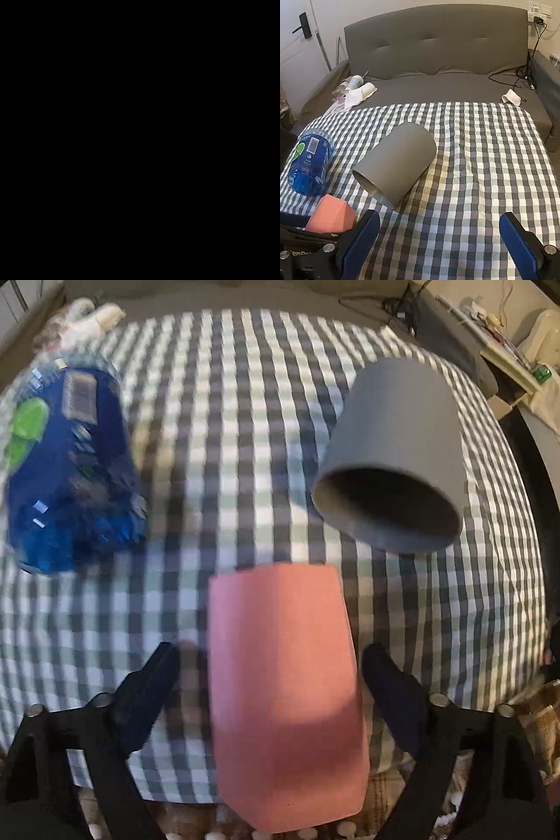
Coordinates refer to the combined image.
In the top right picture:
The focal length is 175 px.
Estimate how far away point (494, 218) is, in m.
0.20
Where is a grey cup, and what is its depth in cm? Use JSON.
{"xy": [395, 163], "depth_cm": 18.9}
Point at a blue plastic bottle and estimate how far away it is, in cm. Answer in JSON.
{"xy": [308, 163], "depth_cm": 21.2}
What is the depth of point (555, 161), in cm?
84.9
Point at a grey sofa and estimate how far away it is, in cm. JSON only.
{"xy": [440, 54], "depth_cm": 87.5}
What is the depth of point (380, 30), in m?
0.78
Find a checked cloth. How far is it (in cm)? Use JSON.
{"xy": [483, 187], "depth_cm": 22.7}
